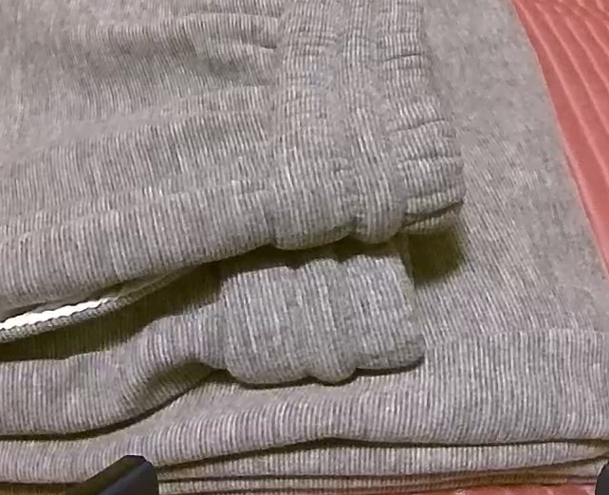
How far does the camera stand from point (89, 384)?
0.543 ft

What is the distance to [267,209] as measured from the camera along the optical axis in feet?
0.552

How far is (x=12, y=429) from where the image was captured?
0.533 feet

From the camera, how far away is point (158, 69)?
222mm
